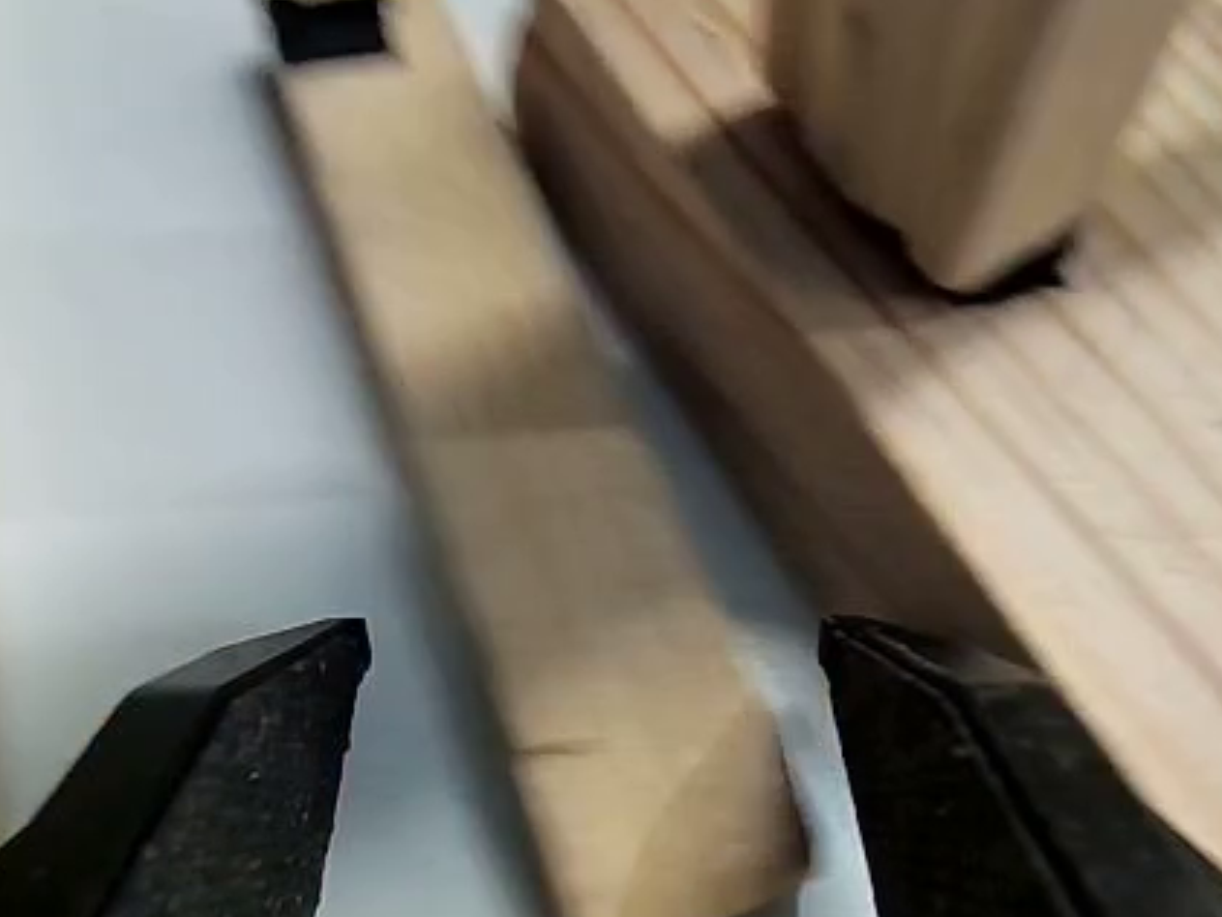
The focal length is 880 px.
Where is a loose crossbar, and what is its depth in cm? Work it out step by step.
Pixel: (486, 410)
Edge pixels: (409, 496), (643, 417)
Apparent size = √((643 − 409)² + (496 − 417)²) = 247 px
True size ≈ 3.2 cm
Depth = focal length × true size / apparent size = 880 × 3.2 / 247 = 11.4 cm
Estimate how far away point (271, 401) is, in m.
0.12
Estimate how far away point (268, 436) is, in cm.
11.5
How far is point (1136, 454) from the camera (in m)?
0.10
